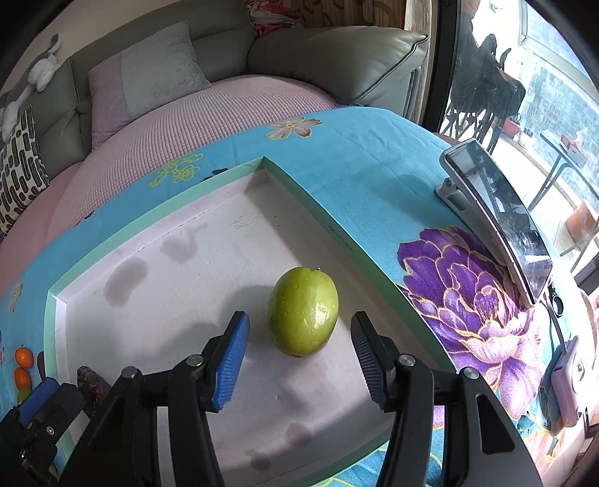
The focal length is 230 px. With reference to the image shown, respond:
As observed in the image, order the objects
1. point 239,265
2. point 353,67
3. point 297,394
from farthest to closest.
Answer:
point 353,67, point 239,265, point 297,394

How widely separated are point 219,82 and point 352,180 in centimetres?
65.4

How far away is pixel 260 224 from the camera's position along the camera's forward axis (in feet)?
0.631

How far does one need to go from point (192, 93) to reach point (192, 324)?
646 mm

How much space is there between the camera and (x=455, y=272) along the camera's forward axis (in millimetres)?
149

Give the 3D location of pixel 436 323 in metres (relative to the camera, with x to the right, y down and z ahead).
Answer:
(0.095, 0.045, 0.132)

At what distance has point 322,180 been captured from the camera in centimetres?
21.8

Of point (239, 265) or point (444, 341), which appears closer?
point (444, 341)

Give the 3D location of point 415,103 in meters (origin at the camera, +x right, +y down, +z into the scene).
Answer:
(0.318, -0.421, 0.460)

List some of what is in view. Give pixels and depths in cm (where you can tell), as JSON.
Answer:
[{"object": "green fruit", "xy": [303, 316], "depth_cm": 11.2}, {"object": "phone", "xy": [501, 220]}]

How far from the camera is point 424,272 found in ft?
0.504

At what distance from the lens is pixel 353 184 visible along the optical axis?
0.211 metres

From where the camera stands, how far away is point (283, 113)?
13.81 inches

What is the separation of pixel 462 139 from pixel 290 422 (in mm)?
1424

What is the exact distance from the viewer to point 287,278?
0.412 feet

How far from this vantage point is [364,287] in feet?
0.486

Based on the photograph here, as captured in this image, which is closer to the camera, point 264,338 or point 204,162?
point 264,338

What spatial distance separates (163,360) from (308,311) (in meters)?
0.113
